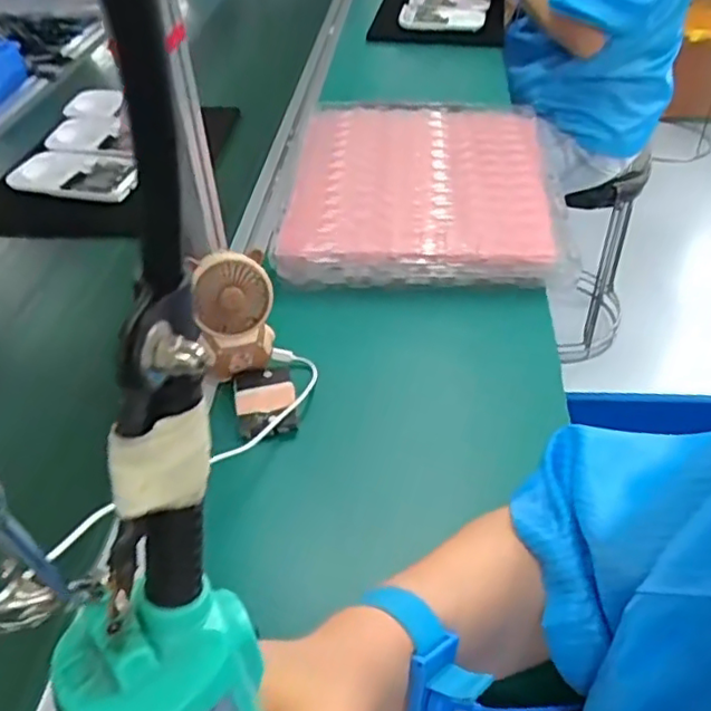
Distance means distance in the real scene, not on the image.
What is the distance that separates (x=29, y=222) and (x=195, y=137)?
1.252ft

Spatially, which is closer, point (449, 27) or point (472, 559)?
point (472, 559)

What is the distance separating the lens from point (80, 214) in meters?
0.786

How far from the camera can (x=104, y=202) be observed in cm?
78.5

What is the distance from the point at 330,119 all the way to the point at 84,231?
32.6 centimetres

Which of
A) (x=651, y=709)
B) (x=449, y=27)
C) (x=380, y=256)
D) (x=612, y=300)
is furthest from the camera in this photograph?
(x=612, y=300)

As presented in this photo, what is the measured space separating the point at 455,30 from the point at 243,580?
0.988 meters

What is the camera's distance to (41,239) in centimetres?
78.1

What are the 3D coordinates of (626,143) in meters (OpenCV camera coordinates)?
(0.511, -0.398, 1.254)

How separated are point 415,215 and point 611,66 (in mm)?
646

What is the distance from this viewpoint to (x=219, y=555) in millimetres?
675

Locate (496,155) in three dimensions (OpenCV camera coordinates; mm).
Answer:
(165, -233, 786)

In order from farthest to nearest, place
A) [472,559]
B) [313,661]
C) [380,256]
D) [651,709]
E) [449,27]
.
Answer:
[449,27] > [380,256] > [472,559] > [651,709] > [313,661]

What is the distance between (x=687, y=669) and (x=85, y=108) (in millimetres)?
951

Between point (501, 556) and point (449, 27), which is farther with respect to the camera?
point (449, 27)

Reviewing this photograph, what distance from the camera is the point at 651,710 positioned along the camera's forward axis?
265mm

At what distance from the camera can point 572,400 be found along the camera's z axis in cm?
77.1

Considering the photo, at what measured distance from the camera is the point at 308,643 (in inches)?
9.41

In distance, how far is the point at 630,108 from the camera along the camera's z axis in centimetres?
121.9

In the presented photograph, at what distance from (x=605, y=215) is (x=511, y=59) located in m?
0.404

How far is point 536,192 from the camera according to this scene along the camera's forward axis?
746 mm

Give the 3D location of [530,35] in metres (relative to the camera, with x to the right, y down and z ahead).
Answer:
(0.297, -0.540, 1.144)

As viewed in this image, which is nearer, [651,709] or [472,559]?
[651,709]
